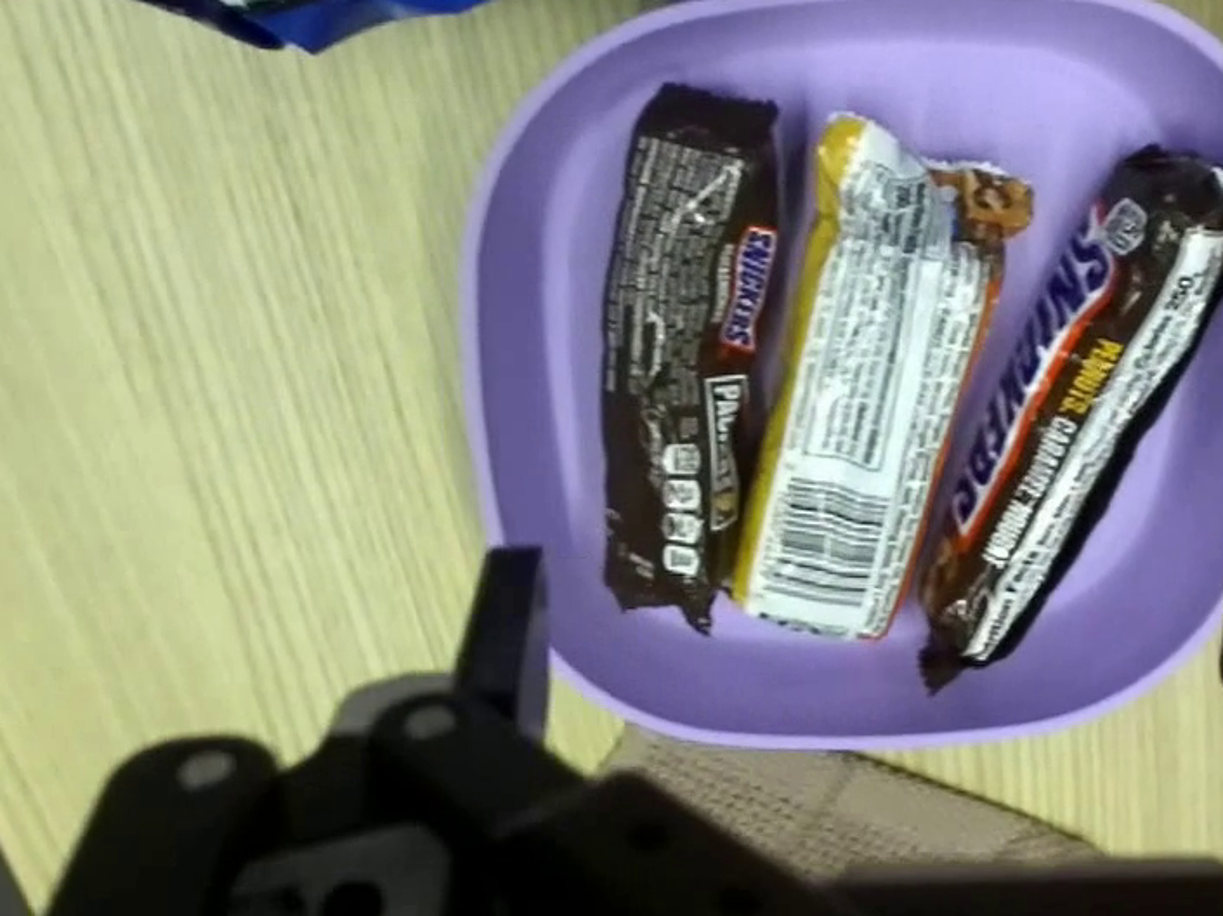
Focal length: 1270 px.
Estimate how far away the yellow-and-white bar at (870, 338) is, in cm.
29.9
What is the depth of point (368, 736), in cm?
11.3
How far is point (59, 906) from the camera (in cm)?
9.0
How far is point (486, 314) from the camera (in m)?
0.285
